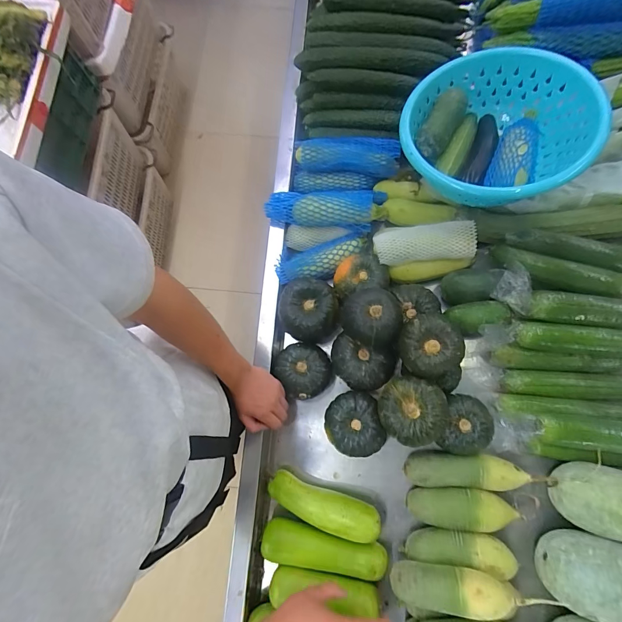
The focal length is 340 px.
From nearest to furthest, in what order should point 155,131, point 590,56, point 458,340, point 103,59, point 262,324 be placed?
point 458,340, point 590,56, point 103,59, point 155,131, point 262,324

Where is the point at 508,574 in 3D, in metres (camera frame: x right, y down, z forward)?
(0.309, 0.412, 0.528)

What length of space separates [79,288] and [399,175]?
0.649 metres

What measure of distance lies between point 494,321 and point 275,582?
0.590 meters

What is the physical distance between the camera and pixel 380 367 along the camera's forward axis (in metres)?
0.619

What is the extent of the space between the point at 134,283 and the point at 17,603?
0.866 feet

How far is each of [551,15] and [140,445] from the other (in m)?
1.003

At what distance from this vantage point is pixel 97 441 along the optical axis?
1.005 feet

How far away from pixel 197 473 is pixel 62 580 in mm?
215

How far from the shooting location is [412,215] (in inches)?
27.85

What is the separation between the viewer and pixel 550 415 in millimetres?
567

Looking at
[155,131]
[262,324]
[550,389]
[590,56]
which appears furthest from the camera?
[262,324]

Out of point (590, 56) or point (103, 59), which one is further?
point (103, 59)

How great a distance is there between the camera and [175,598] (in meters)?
1.358

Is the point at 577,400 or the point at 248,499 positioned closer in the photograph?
the point at 577,400

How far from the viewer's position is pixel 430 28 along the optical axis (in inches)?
27.71

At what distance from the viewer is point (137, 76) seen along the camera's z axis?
1.230 meters

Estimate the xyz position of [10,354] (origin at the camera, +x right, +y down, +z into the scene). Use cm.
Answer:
(-19.7, 2.8, 22.1)

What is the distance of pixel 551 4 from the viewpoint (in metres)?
0.644

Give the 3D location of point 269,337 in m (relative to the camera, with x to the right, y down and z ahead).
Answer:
(-0.259, 0.165, 2.104)

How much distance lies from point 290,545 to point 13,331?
1.815ft

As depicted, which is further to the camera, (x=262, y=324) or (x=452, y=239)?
(x=262, y=324)

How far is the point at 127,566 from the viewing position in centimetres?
35.1
